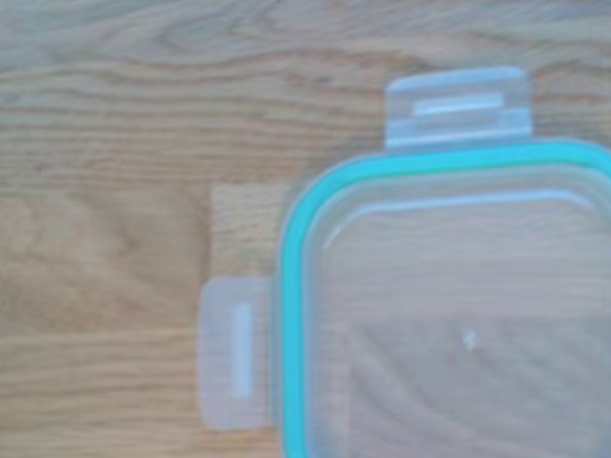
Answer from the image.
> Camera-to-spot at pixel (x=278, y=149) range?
27.4 cm
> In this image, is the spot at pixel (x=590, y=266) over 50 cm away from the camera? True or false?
false
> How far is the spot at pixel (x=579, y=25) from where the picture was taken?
26.9 cm
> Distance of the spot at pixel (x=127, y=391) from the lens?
26.6 cm
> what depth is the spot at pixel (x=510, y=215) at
25.9 cm
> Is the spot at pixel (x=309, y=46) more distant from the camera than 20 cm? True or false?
true
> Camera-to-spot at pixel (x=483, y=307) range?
25.4 cm
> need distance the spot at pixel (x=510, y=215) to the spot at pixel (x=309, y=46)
9.6 cm
